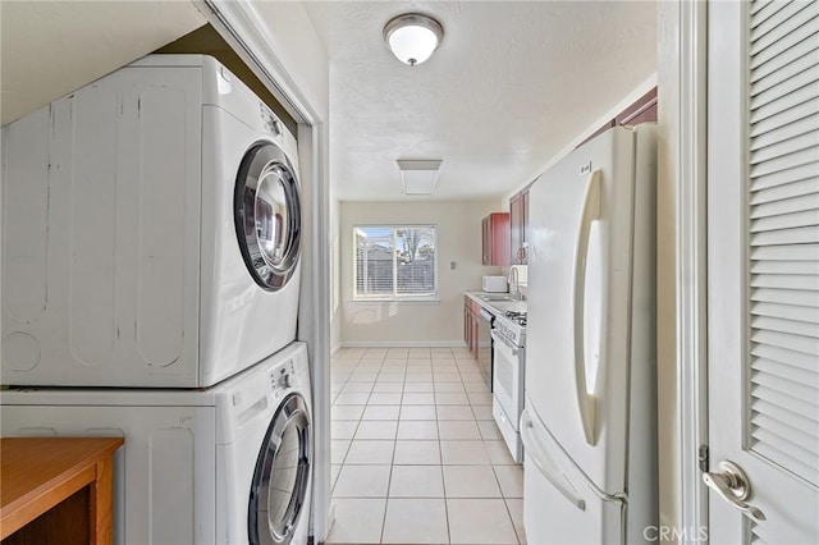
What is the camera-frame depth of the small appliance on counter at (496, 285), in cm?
502.3
